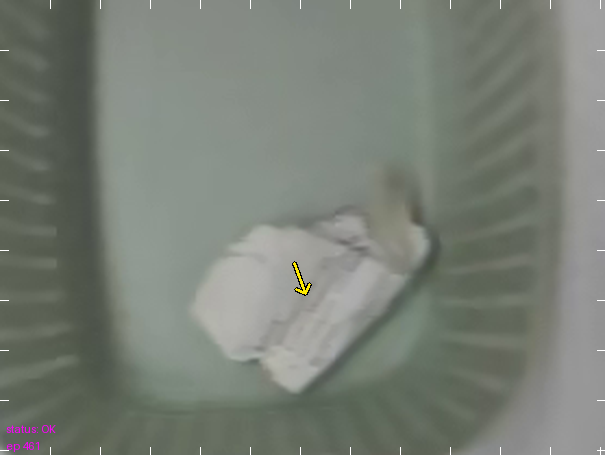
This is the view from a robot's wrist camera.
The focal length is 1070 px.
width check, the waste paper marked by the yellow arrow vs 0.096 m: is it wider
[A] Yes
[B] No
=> B
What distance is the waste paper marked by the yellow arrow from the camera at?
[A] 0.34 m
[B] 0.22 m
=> A
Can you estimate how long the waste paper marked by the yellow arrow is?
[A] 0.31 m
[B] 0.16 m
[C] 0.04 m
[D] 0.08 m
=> D
